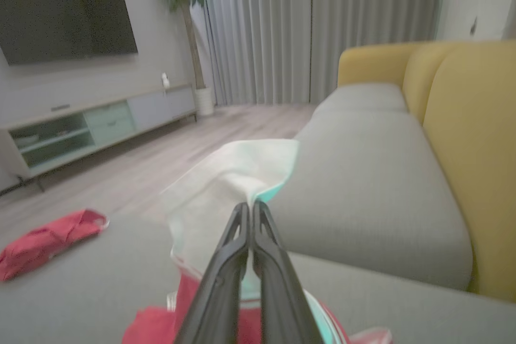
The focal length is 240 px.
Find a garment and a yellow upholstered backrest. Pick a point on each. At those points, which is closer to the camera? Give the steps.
Garment: at (28, 252), depth ≈ 44.8 cm
Yellow upholstered backrest: at (489, 120), depth ≈ 53.9 cm
Compare the depths: 44.8 < 53.9
Answer: garment
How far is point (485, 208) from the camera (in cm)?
48.3
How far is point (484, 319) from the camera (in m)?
0.297
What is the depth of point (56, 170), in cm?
213.0
